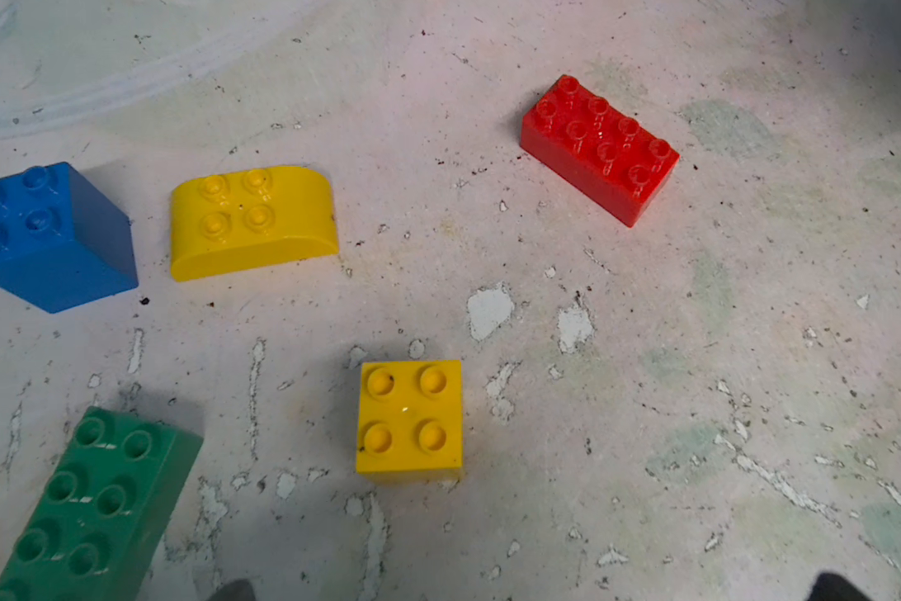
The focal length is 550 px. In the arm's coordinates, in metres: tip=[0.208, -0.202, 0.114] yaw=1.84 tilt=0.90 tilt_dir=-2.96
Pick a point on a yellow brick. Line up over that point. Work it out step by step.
Yellow brick: at (250, 219)
Going straight down, the gripper lands at: (501, 562)
Offset right in the image ≈ -0.099 m
Offset up in the image ≈ 0.111 m
Image right, in the arm's axes = (cos(yaw), sin(yaw)) = (cos(1.84), sin(1.84)) = (-0.266, 0.964)
Image up, in the arm's axes = (-sin(yaw), cos(yaw)) = (-0.964, -0.266)
Move = offset right × image right + offset up × image up = -0.099 × (-0.266, 0.964) + 0.111 × (-0.964, -0.266) = (-0.081, -0.125) m
Target = tip + move = (0.208, -0.202) + (-0.081, -0.125) = (0.127, -0.327) m
Distance to move = √((-0.081)² + (-0.125)²) = 0.149 m
Lined up before the move (within 0.02 m)? 0.149 ≥ 0.02, so no
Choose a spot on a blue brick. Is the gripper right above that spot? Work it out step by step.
Blue brick: at (47, 232)
Going straight down, the gripper lands at: (501, 562)
Offset right in the image ≈ -0.154 m
Offset up in the image ≈ 0.094 m
Image right, in the arm's axes = (cos(yaw), sin(yaw)) = (cos(1.84), sin(1.84)) = (-0.266, 0.964)
Image up, in the arm's axes = (-sin(yaw), cos(yaw)) = (-0.964, -0.266)
Move = offset right × image right + offset up × image up = -0.154 × (-0.266, 0.964) + 0.094 × (-0.964, -0.266) = (-0.050, -0.173) m
Target = tip + move = (0.208, -0.202) + (-0.050, -0.173) = (0.158, -0.375) m
Distance to move = √((-0.050)² + (-0.173)²) = 0.180 m
Lined up (within 0.02 m)? 0.180 ≥ 0.02, so no
